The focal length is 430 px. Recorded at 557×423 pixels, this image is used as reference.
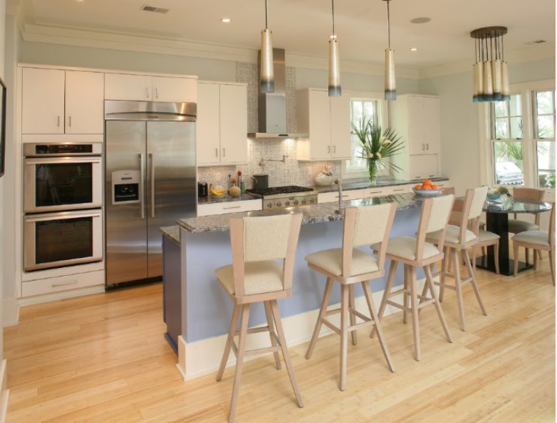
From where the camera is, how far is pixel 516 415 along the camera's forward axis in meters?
2.26

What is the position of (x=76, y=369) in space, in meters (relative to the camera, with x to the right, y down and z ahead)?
(-1.35, 1.06, 2.85)

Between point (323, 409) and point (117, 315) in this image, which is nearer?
point (323, 409)

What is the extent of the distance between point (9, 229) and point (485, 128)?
6367mm

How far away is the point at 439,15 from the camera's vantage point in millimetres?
4309

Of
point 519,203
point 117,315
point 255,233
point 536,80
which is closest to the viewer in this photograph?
point 255,233

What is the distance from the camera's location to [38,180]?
3980mm

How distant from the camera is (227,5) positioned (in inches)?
153

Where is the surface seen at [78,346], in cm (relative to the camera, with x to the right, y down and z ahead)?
(-150, 102, 320)

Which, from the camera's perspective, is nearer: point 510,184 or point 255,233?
point 255,233

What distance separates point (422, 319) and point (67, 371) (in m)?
2.71

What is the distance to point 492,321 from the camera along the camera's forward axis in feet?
11.5

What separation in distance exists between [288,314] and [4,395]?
1803 mm

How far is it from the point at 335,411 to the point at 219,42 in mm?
4369

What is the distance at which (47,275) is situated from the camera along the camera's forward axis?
4.12 metres

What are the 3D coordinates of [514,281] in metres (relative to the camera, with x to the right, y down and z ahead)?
(2.50, 0.74, 4.52)

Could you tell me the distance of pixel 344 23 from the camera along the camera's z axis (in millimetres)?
4508

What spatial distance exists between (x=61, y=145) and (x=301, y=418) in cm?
333

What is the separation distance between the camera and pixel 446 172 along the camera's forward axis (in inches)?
282

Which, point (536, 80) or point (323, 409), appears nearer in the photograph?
point (323, 409)

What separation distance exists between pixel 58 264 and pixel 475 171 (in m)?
5.94

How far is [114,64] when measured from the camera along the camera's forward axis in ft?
15.5

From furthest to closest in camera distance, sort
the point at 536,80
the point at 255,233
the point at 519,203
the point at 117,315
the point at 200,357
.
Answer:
the point at 536,80 → the point at 519,203 → the point at 117,315 → the point at 200,357 → the point at 255,233
